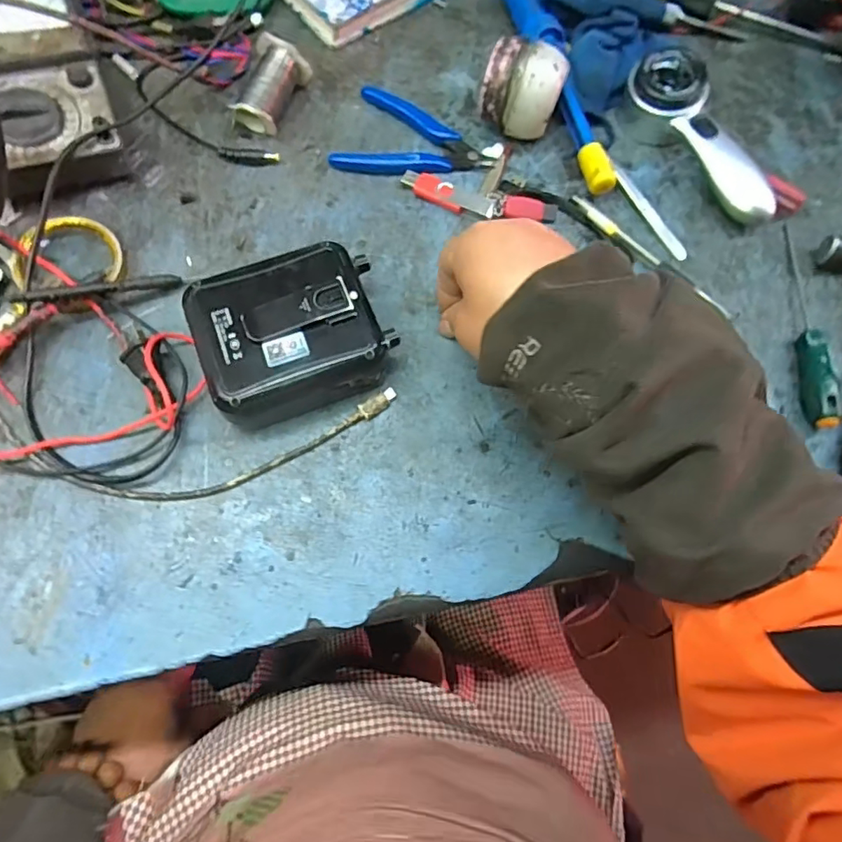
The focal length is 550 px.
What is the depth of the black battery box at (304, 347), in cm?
35.6
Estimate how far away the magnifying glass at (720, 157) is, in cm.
42.0
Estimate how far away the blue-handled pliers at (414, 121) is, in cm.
43.2
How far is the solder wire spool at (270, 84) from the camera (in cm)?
43.0
